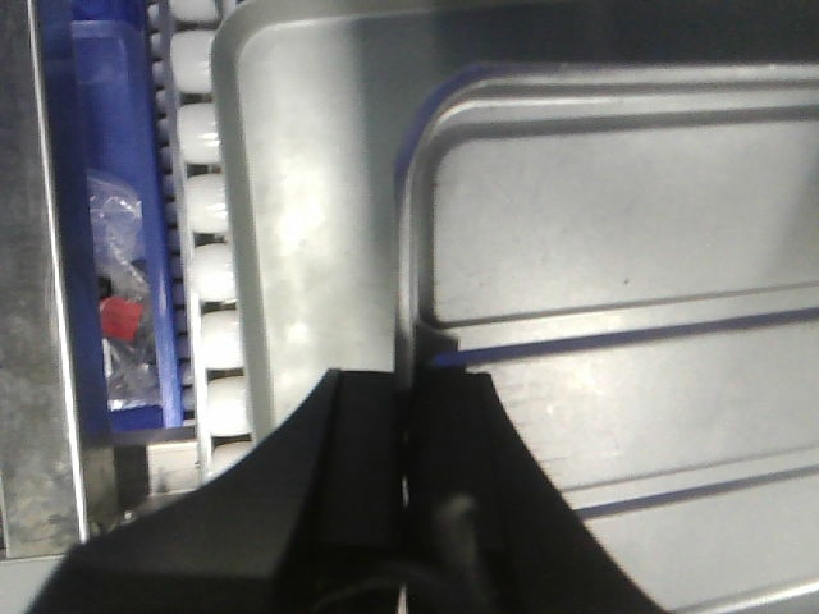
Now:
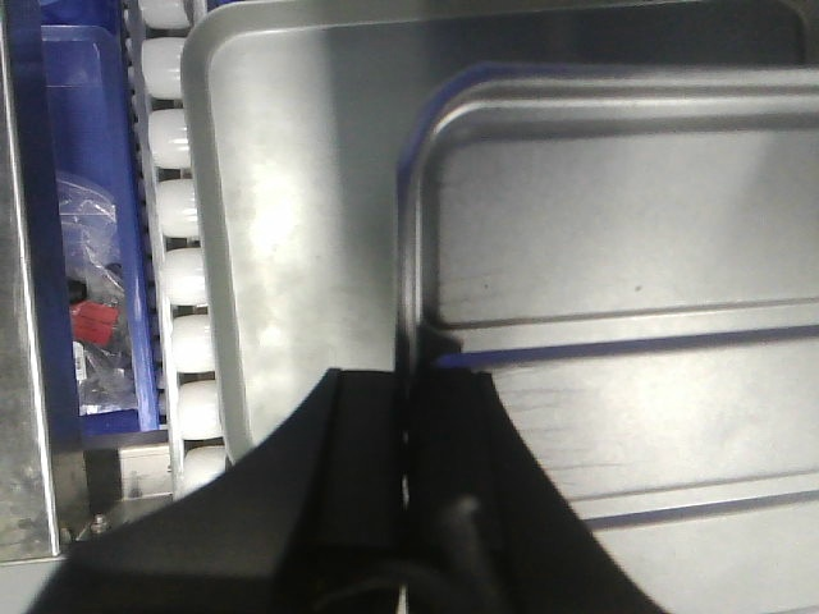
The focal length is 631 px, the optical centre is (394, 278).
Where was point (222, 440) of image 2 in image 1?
[249, 437]
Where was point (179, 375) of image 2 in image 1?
[208, 371]
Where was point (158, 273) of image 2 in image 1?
[186, 269]
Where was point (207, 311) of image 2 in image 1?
[236, 307]
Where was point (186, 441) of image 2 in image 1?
[213, 438]
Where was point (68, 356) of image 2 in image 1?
[97, 352]
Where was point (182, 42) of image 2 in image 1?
[211, 35]
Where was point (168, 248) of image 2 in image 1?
[197, 244]
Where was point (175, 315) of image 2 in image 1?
[204, 311]
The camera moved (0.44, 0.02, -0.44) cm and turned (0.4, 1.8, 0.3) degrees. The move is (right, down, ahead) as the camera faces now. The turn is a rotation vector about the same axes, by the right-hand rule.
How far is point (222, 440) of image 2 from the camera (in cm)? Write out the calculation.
Match in image 1: (249, 437)
Lens distortion: small
With the camera's turn undone = (249, 437) rotated by (-0.4, -1.8, -0.3) degrees = (229, 444)
Parallax in x = 229 - 222 = 7 px, too small to triangulate
Depth ≈ 32.1 cm
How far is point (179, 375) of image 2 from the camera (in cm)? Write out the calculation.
Match in image 1: (208, 371)
Lens distortion: small
With the camera's turn undone = (208, 371) rotated by (-0.4, -1.8, -0.3) degrees = (187, 377)
Parallax in x = 187 - 179 = 8 px, too small to triangulate
Depth ≈ 32.3 cm
